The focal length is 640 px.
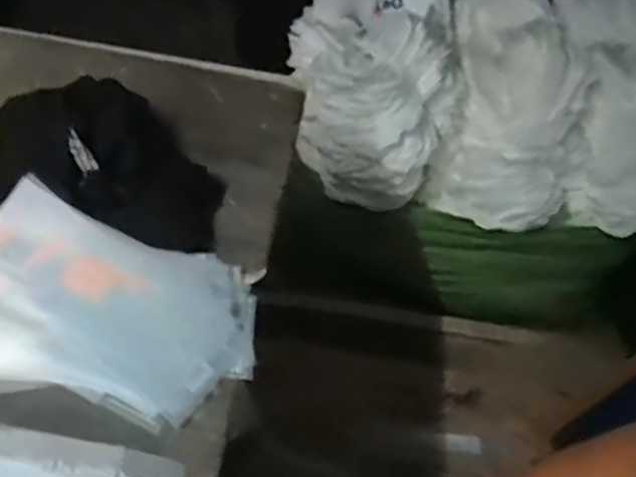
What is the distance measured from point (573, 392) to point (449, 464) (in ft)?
1.414

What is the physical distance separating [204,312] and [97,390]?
125 mm

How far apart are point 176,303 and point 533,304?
1.369 meters

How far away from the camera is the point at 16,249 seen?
623 millimetres

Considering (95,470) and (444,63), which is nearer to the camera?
(95,470)

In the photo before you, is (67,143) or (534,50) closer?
(67,143)

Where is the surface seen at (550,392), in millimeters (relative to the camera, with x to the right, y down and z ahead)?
(595, 398, 1675)

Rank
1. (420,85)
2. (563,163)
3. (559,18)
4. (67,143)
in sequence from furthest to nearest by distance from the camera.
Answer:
(559,18) → (563,163) → (420,85) → (67,143)

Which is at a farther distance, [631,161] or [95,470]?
[631,161]

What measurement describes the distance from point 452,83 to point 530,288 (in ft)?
1.987

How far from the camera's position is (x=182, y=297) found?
63.1cm

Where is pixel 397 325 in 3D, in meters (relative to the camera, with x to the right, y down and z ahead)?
(0.206, 0.232, 1.696)

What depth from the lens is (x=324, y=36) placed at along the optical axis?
1422 millimetres

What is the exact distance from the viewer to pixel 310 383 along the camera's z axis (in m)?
1.402

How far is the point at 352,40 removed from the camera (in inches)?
60.28

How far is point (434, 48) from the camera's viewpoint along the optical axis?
1385 millimetres

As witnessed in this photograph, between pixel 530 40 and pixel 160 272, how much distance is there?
44.51 inches

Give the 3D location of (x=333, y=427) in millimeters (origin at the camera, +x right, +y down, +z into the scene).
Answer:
(30, 409, 1373)

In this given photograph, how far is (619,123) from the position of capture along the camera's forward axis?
154.3 cm

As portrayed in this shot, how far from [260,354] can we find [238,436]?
176mm

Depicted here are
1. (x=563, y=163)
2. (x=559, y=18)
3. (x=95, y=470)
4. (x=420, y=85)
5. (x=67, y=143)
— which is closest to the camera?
(x=95, y=470)

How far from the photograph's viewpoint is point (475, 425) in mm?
1555

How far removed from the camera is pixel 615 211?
1.610 m
